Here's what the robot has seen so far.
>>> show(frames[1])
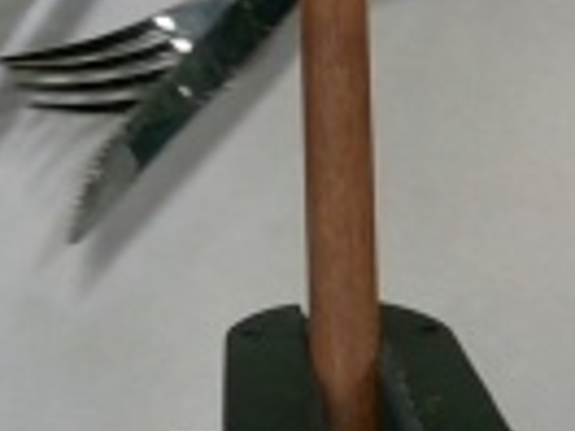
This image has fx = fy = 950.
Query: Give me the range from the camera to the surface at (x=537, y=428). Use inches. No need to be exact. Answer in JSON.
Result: {"answer_in": 7}
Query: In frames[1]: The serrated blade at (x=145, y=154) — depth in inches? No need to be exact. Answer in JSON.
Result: {"answer_in": 8}
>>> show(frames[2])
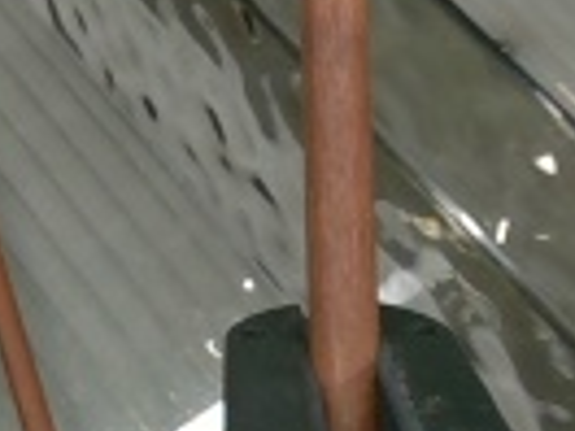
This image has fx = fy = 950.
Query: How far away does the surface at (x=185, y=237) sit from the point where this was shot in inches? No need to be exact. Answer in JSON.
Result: {"answer_in": 10}
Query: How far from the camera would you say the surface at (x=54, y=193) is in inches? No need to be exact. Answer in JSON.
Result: {"answer_in": 10}
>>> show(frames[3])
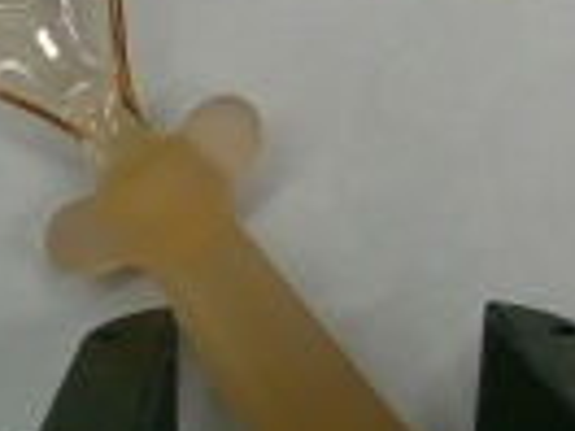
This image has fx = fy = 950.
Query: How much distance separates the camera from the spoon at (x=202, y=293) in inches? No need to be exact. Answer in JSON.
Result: {"answer_in": 4}
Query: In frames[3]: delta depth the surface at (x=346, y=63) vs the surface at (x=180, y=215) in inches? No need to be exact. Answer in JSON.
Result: {"answer_in": 1}
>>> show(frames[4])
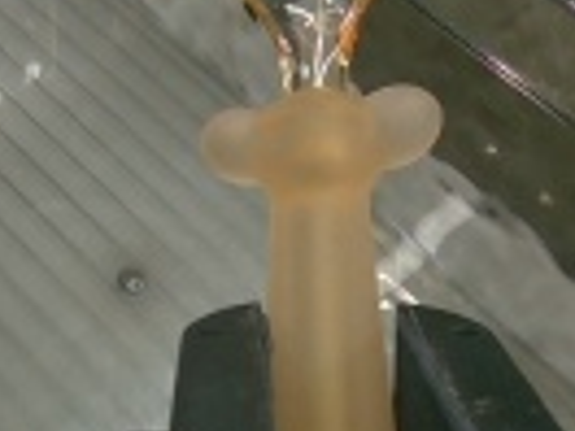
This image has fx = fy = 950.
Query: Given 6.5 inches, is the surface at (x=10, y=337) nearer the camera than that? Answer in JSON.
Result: {"answer": false}
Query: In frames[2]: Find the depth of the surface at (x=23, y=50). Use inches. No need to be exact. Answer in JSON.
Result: {"answer_in": 11}
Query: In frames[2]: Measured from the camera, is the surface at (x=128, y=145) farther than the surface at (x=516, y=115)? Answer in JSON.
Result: {"answer": true}
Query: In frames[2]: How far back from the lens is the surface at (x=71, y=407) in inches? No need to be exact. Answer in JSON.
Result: {"answer_in": 8}
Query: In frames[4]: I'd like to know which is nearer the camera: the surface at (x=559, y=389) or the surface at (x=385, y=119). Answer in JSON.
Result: {"answer": "surface at (x=385, y=119)"}
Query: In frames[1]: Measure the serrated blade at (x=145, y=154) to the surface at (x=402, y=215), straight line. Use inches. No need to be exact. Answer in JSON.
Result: {"answer_in": 2}
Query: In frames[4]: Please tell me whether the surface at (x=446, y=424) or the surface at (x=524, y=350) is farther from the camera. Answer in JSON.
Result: {"answer": "surface at (x=524, y=350)"}
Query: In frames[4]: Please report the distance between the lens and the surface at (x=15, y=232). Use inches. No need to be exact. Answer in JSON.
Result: {"answer_in": 11}
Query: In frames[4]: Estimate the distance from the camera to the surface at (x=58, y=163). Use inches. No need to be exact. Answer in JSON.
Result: {"answer_in": 11}
